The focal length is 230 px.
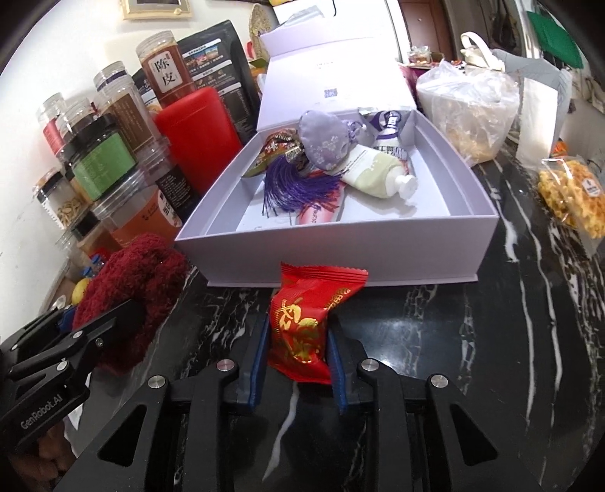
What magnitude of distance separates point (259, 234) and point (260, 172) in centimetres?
13.9

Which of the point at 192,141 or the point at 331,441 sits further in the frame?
the point at 192,141

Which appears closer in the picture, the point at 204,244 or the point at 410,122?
the point at 204,244

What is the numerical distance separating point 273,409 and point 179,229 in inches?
8.79

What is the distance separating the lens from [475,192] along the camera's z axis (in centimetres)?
11.6

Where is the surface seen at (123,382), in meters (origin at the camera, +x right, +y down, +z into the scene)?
(-0.168, 0.119, 0.154)

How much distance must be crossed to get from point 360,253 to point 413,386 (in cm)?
8.4

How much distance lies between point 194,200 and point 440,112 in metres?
0.344

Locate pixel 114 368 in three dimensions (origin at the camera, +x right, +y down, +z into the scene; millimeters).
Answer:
(-119, 71, 103)

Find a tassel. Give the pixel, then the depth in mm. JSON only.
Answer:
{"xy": [291, 185], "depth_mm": 224}

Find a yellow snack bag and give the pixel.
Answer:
(571, 193)

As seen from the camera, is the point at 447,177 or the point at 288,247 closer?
the point at 288,247

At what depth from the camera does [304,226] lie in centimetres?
12.8

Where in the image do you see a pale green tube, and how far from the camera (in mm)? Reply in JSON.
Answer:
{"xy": [378, 174], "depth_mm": 192}

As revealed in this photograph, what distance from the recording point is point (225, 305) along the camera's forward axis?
0.603 feet

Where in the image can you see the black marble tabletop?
(492, 341)

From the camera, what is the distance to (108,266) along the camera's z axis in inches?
4.88

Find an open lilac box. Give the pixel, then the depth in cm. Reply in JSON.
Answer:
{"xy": [340, 257], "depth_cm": 14.1}

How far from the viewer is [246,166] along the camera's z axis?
26.4 centimetres

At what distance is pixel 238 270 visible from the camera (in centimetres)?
17.5

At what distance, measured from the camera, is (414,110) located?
0.732 ft

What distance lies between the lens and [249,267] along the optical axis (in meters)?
0.168
